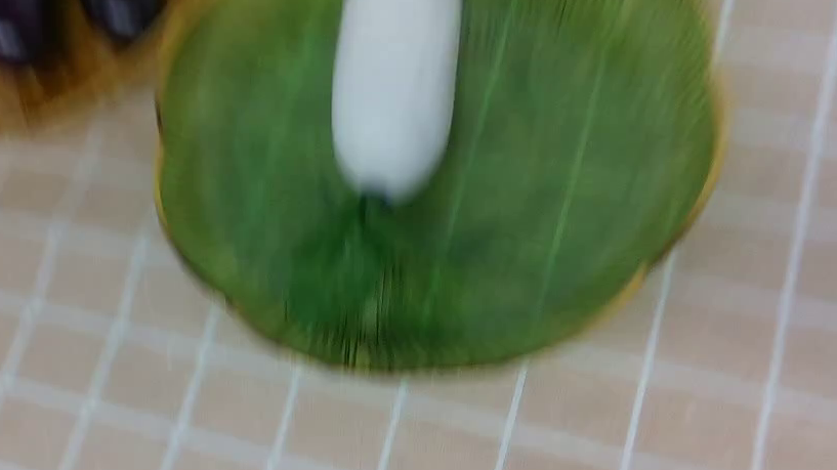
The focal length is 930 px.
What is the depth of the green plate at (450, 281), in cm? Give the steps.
Actual size: about 22.7 cm
Opposite edges: (158, 174), (715, 174)
Size in pixels = 715 - 158 = 557 px
Distance from the camera = focal length * actual size / size in pixels = 930 * 22.7 / 557 = 37.9 cm
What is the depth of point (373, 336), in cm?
39.1
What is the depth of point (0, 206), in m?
0.47
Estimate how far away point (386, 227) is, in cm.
41.2
